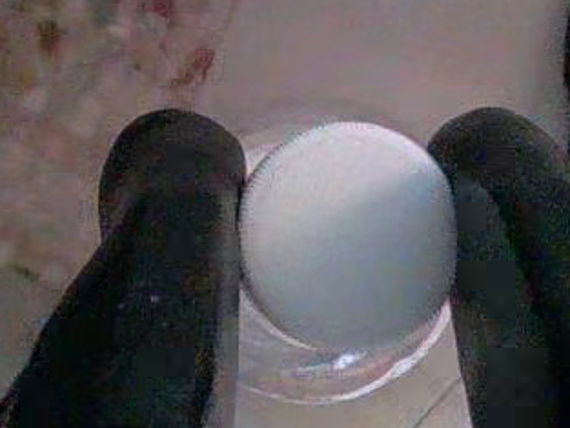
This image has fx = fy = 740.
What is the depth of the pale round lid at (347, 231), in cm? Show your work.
Physical size ~ 2.6 cm
Edge pixels: (347, 122), (347, 348)
Apparent size = 348 - 122 = 226 px
Distance from the camera = focal length * physical size / apparent size = 740 * 2.6 / 226 = 8.5 cm
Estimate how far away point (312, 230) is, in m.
0.087
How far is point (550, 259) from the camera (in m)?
0.068
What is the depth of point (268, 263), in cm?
8.6
